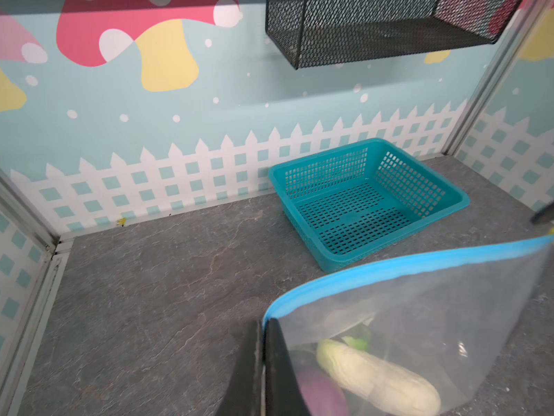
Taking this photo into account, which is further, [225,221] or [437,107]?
[437,107]

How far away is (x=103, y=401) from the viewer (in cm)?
32.6

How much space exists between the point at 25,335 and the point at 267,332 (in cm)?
56.5

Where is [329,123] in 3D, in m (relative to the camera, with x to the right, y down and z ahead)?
(0.135, -0.209, 0.616)

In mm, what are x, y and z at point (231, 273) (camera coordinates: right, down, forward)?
(-93, 122, 471)

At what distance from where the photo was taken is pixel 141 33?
0.365 m

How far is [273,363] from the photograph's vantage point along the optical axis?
0.072 meters

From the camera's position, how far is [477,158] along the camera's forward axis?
0.775m

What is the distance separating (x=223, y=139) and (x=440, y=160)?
2.261 feet

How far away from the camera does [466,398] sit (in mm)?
360

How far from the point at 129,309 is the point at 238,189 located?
358 mm

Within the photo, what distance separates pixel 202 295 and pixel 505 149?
89.0 centimetres

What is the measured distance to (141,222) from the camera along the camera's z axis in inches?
21.45

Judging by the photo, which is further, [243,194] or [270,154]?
[243,194]

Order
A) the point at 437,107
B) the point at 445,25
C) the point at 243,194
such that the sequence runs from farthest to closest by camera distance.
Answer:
the point at 437,107 > the point at 243,194 > the point at 445,25

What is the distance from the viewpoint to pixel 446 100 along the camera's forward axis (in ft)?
2.326

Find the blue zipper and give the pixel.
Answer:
[429,257]

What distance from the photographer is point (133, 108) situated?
429mm
